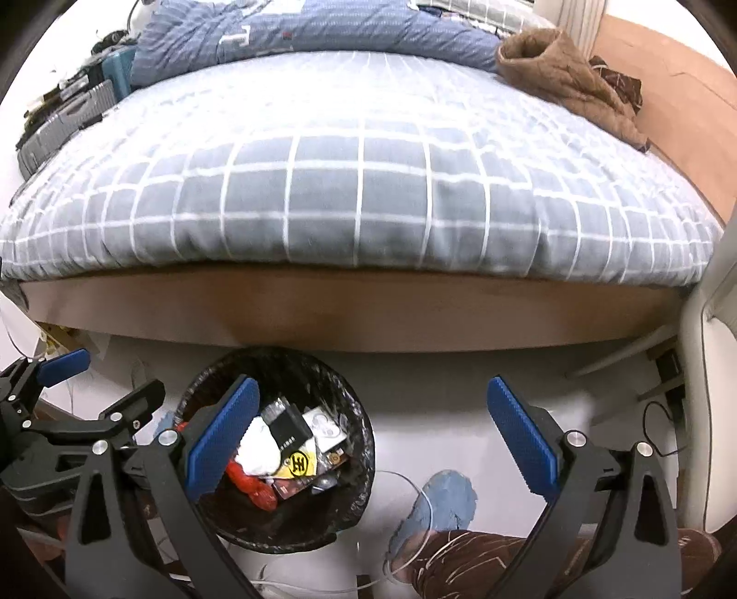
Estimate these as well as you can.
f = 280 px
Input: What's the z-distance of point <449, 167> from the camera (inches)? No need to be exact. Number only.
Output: 8
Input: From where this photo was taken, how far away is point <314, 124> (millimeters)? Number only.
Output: 198
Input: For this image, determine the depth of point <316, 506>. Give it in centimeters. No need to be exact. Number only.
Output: 33
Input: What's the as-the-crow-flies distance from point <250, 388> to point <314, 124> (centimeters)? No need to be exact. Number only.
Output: 20
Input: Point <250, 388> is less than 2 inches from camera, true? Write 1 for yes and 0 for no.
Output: 0
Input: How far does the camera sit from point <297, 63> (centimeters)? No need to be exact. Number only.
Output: 48
